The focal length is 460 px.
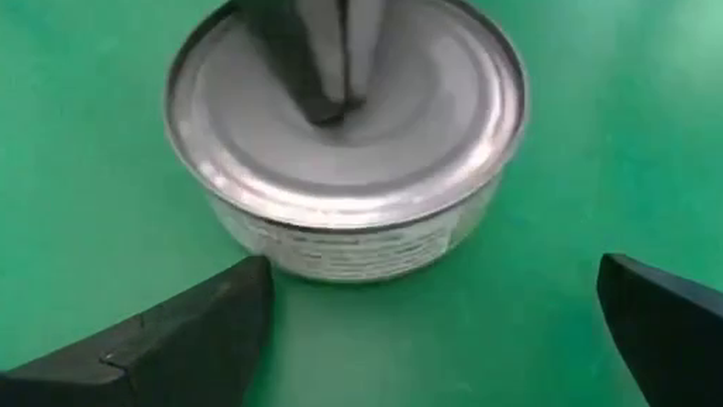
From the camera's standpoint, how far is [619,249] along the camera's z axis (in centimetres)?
12.5

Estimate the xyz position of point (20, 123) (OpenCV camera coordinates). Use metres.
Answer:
(-0.106, -0.025, 0.149)

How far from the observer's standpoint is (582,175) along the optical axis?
13.7 centimetres

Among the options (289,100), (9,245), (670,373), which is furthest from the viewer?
(9,245)

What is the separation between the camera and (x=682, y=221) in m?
0.129

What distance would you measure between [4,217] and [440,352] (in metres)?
0.124

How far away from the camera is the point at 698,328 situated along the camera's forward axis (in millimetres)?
73

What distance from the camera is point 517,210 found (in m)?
0.131

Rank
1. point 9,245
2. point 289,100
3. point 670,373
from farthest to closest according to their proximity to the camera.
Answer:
point 9,245 > point 289,100 > point 670,373

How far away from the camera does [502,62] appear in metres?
0.107

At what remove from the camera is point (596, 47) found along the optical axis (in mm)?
166

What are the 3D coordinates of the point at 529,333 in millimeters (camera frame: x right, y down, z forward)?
(43, 33, 114)

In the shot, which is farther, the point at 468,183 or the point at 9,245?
the point at 9,245

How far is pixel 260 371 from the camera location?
111 mm

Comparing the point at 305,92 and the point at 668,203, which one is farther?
the point at 668,203

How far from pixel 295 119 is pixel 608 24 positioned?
0.464ft

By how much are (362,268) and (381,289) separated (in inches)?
0.65

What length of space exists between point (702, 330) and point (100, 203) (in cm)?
14.5

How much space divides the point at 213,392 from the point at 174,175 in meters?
0.076

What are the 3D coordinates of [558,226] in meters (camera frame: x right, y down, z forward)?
(0.057, 0.007, 0.129)

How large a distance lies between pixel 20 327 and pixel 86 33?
0.107 metres

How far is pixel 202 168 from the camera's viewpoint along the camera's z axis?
3.88 inches

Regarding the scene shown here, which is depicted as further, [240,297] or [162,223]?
[162,223]
